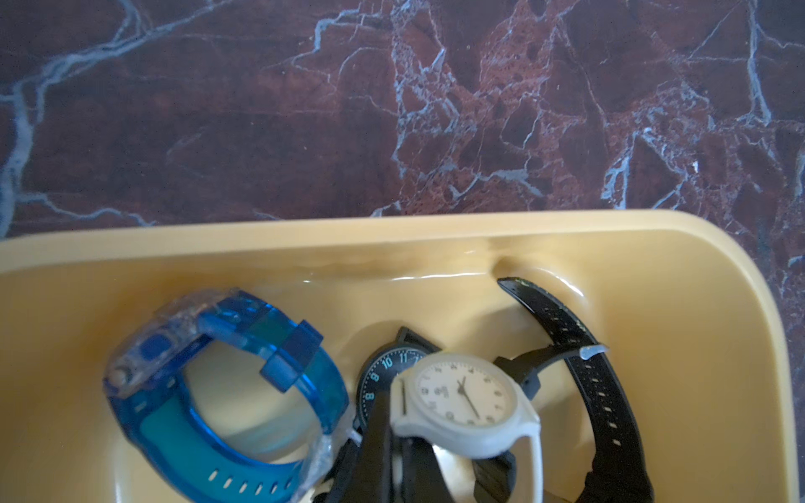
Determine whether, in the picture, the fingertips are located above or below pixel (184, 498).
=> above
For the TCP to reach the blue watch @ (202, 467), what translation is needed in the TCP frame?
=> left by 7.3 cm, down by 2.5 cm and back by 0.4 cm
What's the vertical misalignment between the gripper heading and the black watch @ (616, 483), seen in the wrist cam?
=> down by 5.6 cm
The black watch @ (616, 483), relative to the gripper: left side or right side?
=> right
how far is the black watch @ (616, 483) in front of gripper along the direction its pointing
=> 0.6 cm
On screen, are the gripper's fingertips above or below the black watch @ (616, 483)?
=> above
